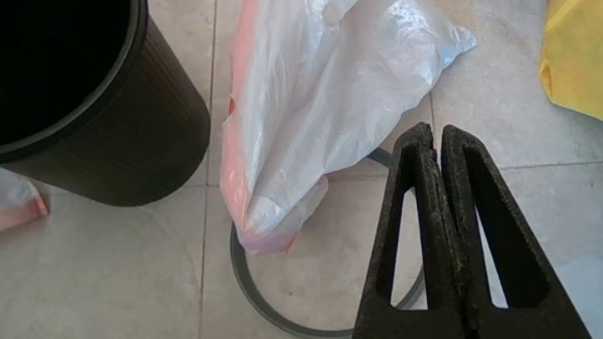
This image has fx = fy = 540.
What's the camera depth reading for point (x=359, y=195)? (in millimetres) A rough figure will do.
688 mm

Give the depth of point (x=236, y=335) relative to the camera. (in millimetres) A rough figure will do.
664 mm

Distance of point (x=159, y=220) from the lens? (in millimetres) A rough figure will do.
726 mm

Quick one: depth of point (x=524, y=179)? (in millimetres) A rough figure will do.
657 mm

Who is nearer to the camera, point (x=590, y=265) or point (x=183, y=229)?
point (x=590, y=265)

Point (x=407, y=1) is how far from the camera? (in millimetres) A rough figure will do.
686 mm

